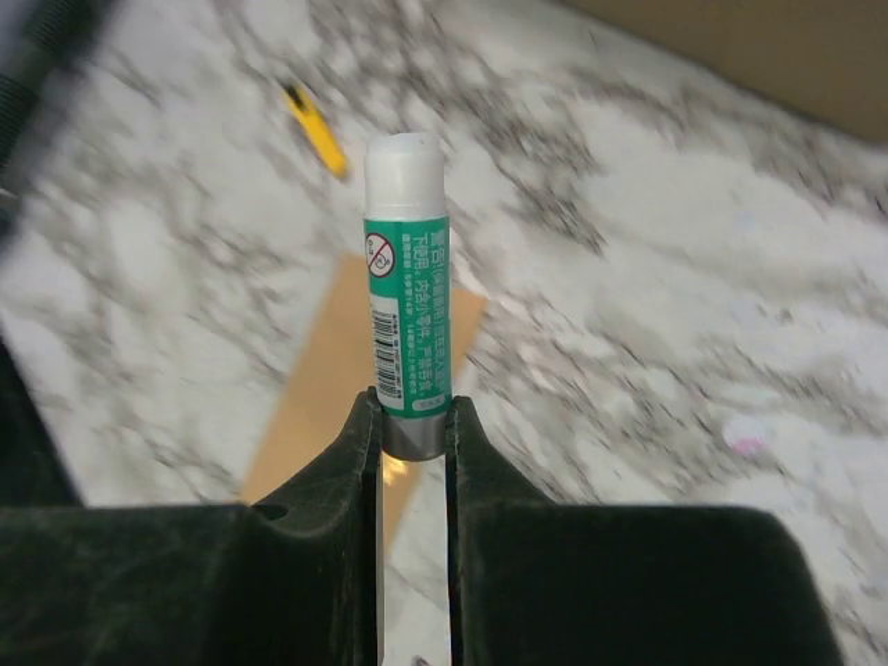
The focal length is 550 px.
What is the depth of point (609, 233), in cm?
33.0
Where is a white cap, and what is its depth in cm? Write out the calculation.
Pixel: (403, 163)
Endpoints: (405, 133), (405, 219)
Size in the image = 219 − 133 = 86 px
Actual size ≈ 1.8 cm
Distance = focal length × actual size ÷ size in the image = 550 × 1.8 ÷ 86 = 11.5 cm
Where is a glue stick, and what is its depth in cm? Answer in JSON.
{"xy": [405, 218], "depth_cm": 11.4}
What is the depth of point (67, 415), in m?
0.42
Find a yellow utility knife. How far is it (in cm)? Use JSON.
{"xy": [300, 104], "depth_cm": 41.3}
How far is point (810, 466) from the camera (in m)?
0.27
